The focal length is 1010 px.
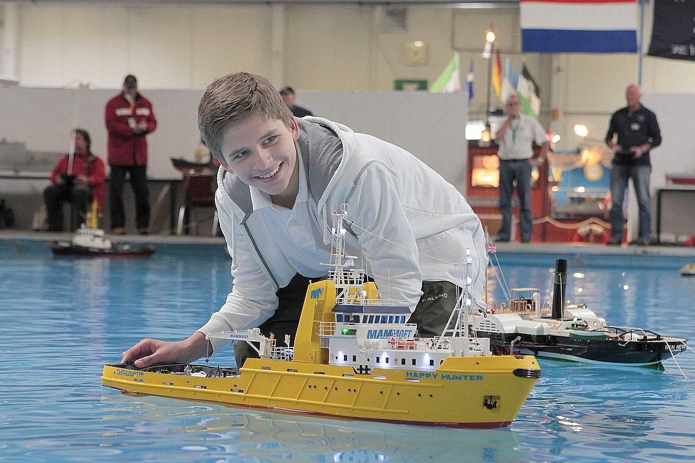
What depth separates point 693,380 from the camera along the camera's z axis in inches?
238

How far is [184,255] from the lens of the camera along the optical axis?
57.0 feet

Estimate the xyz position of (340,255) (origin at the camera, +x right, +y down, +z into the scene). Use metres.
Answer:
(-0.03, 0.10, 4.30)

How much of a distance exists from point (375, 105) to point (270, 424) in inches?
610

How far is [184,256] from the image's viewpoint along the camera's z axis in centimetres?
1718

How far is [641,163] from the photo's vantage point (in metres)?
16.7

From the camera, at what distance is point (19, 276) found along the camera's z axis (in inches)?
492

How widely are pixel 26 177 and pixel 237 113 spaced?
16645mm

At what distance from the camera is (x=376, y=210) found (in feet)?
13.8

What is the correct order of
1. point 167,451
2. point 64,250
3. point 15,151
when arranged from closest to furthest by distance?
point 167,451 → point 64,250 → point 15,151

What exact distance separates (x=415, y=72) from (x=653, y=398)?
25413 millimetres

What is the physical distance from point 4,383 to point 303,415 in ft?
6.16

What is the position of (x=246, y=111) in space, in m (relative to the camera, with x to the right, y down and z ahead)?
(-0.39, -0.46, 3.91)

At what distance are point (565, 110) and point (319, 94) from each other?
1210cm

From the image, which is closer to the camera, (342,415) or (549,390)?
(342,415)

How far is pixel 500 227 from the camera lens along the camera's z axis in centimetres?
1772

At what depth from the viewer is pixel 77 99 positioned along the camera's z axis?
19.9 metres

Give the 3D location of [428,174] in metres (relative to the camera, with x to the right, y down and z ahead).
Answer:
(0.38, -0.27, 4.81)

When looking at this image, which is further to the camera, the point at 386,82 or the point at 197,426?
the point at 386,82

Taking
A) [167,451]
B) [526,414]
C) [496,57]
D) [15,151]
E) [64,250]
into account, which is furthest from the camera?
[496,57]

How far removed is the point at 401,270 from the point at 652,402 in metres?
1.87

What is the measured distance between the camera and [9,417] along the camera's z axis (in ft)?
14.9

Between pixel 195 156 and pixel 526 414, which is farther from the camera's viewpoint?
pixel 195 156
